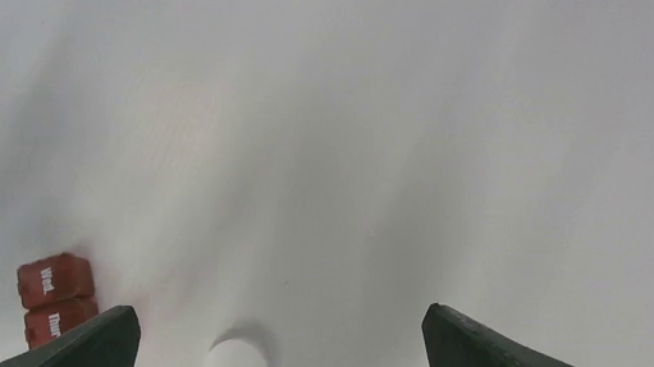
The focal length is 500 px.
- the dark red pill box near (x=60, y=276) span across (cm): 2.7
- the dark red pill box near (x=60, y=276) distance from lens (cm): 30.0
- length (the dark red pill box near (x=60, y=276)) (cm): 4.4
